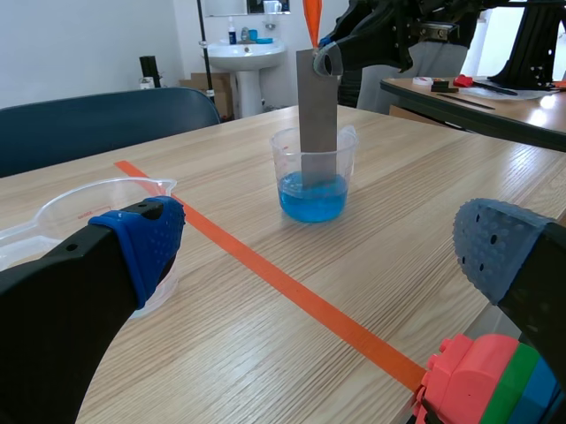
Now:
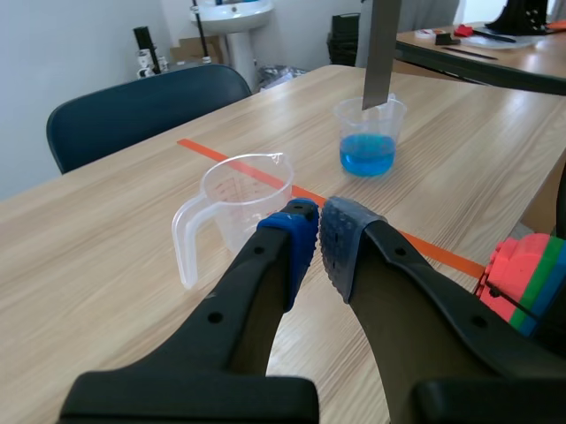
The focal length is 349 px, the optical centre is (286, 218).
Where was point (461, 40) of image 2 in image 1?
[459, 89]
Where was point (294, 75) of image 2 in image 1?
hidden
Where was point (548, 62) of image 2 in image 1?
[551, 117]
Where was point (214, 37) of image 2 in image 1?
[225, 74]
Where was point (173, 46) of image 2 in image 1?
[184, 78]
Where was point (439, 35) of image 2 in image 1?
[436, 82]
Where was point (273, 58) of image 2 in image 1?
[281, 99]
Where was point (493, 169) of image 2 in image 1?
hidden
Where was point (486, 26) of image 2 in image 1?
[489, 79]
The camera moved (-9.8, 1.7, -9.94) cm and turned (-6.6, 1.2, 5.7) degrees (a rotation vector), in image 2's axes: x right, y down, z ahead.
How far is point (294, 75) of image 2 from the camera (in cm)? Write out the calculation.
In image 1: hidden, so can't triangulate
Depth ≈ 254.6 cm
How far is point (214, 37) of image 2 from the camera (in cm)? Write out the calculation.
In image 1: (225, 74)
Lens distortion: small
Corrected for the turn = (225, 74) rotated by (6.6, -1.2, -5.7) degrees = (197, 31)
Shift in x = 197 - 214 = -17 px
Pixels from centre = 197 - 286 = -89 px
Depth = (focal length × move right - pixels from centre × move ahead) / shift = (349 × (-9.8) - (-89) × (-9.94)) / (-17) = (-3420.2 - 884.66) / (-17) = -4304.86 / (-17) = 253.2 cm
